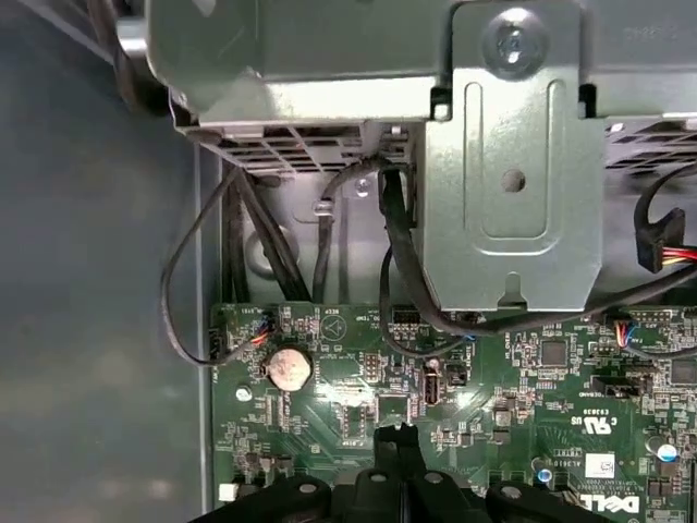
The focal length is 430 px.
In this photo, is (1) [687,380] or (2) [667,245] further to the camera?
(1) [687,380]

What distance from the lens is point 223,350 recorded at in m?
0.209

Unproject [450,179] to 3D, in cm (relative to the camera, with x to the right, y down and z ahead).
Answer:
(2.8, -2.5, 11.8)

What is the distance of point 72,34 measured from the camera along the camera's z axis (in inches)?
4.67

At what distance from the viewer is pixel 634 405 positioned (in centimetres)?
19.7

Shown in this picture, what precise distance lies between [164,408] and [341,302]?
93 millimetres

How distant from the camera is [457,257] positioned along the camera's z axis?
0.390 ft

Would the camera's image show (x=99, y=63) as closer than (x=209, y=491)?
Yes

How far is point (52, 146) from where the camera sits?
4.43 inches

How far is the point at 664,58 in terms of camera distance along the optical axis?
113 mm

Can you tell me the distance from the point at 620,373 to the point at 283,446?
0.532 ft

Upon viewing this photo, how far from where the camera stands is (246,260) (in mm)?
224

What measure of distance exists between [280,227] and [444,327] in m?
0.110

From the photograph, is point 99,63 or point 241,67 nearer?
point 241,67

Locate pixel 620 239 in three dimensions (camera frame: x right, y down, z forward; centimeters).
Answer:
(13.2, -1.5, 20.7)

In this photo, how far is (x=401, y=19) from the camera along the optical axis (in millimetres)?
117

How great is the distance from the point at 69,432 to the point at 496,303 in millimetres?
124

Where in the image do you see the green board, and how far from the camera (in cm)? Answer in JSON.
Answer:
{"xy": [359, 381], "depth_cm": 20.6}
